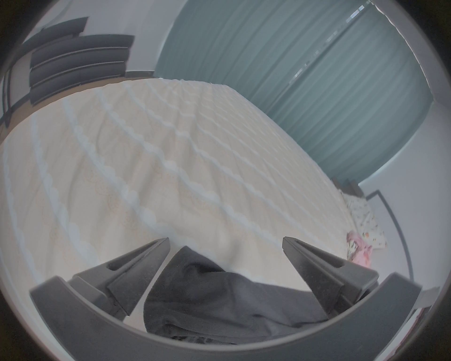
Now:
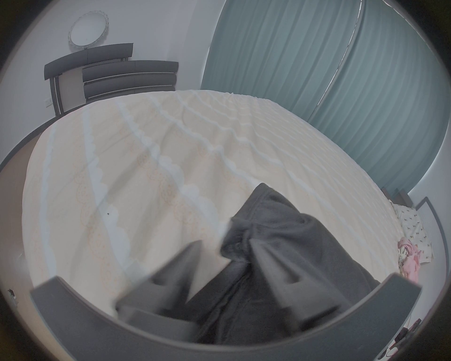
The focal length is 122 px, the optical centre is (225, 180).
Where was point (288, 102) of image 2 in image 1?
[249, 88]
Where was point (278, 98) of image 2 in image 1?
[240, 82]
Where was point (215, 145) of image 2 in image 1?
[132, 186]
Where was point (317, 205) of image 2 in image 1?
[255, 242]
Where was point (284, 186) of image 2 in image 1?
[216, 232]
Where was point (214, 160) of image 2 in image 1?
[130, 214]
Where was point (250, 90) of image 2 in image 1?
[210, 71]
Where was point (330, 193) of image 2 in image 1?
[275, 216]
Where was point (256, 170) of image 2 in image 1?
[182, 219]
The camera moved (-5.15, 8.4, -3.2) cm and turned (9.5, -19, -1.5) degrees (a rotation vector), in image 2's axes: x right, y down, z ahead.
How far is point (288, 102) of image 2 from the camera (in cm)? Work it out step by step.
Match in image 1: (249, 88)
Lens distortion: too large to triangulate
Depth: about 112.9 cm
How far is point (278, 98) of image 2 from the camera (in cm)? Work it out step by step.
Match in image 1: (240, 82)
Lens distortion: too large to triangulate
Depth: about 117.5 cm
